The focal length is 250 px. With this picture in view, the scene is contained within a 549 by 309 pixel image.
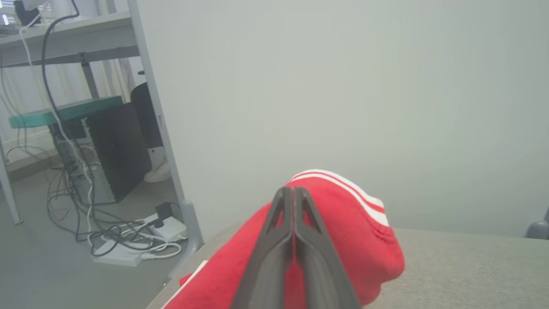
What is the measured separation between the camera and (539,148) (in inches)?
19.04

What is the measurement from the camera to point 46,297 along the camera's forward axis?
85.8cm

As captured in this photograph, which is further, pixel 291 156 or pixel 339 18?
pixel 291 156

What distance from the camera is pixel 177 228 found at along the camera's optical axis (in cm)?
113.3

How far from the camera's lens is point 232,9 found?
59.8cm

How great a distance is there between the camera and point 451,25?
0.48 metres

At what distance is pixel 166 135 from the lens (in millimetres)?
758

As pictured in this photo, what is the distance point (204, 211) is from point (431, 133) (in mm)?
687

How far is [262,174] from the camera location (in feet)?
2.36

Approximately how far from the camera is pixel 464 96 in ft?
1.66

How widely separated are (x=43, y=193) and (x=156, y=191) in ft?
2.73

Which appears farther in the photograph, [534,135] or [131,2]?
[131,2]

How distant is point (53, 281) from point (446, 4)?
1.45 m

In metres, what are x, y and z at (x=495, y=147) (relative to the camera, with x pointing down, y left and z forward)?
(-0.018, -0.486, 0.512)

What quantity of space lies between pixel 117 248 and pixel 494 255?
3.971ft

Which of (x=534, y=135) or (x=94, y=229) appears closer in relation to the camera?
(x=534, y=135)

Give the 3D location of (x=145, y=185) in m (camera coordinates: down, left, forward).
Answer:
(0.201, 0.822, 1.687)

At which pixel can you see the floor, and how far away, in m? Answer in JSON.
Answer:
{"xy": [28, 290], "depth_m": 0.901}
